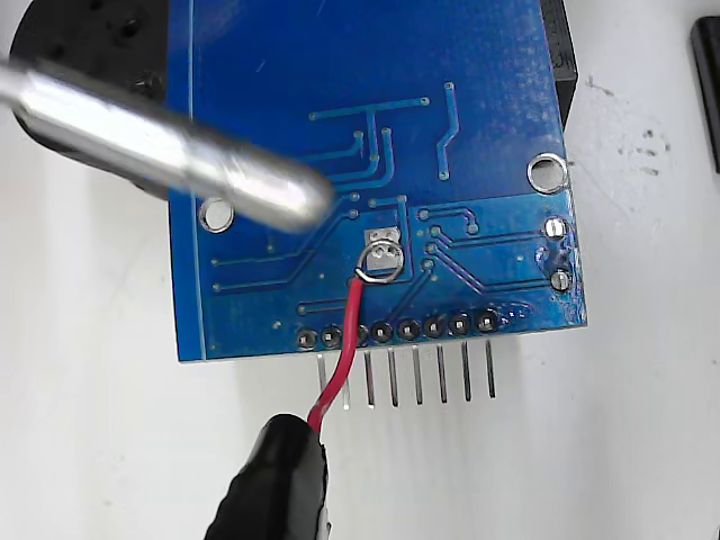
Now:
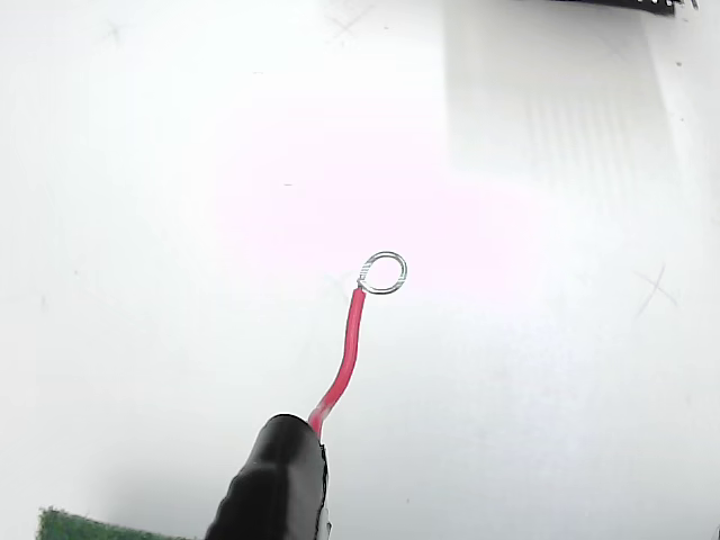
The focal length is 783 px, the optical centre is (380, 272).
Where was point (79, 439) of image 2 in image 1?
out of view
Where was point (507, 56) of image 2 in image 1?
hidden
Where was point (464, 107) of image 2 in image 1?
[253, 394]
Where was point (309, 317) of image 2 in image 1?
out of view
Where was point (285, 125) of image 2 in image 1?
[83, 433]
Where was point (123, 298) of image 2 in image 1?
out of view
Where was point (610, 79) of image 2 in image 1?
hidden
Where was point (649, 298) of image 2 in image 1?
out of view
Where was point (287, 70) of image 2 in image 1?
[69, 356]
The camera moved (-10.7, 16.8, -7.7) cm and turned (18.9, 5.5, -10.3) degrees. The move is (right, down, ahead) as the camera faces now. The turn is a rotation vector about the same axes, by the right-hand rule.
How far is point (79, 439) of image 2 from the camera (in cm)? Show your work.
In image 1: out of view, so can't triangulate
Depth ≈ 23.7 cm
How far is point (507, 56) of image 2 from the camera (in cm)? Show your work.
In image 1: hidden, so can't triangulate
Depth ≈ 30.2 cm
